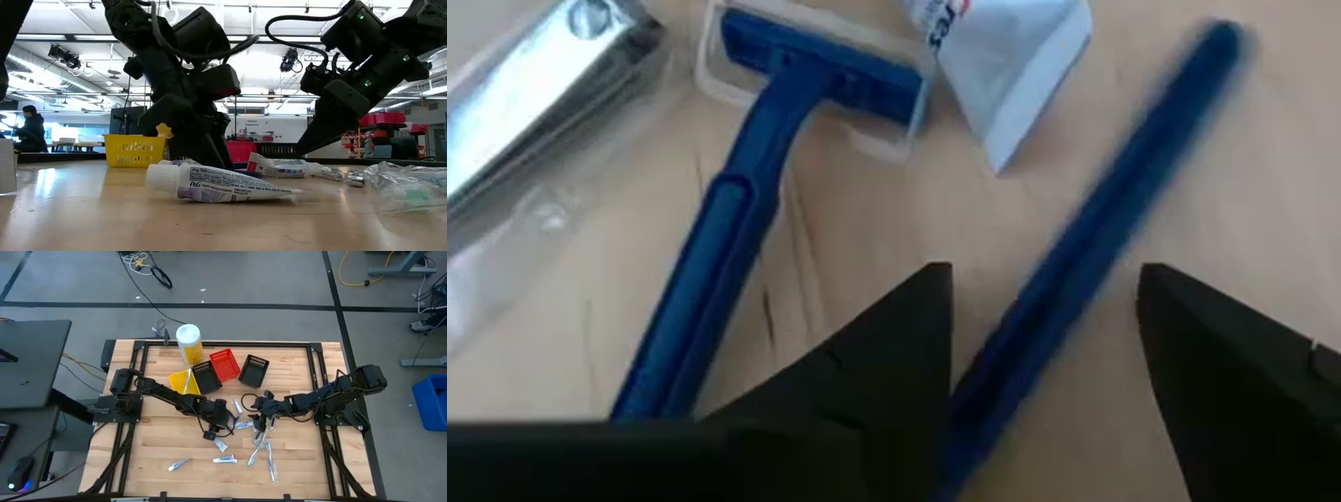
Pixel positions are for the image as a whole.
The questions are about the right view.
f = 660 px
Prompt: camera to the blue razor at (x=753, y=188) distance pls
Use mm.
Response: 105 mm.

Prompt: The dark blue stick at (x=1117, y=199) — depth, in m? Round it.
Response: 0.12 m.

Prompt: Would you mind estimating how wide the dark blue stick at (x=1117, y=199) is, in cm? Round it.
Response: 1 cm.

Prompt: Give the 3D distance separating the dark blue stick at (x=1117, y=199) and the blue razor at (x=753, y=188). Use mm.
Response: 61 mm.

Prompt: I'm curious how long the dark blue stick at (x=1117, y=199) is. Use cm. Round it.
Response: 9 cm.

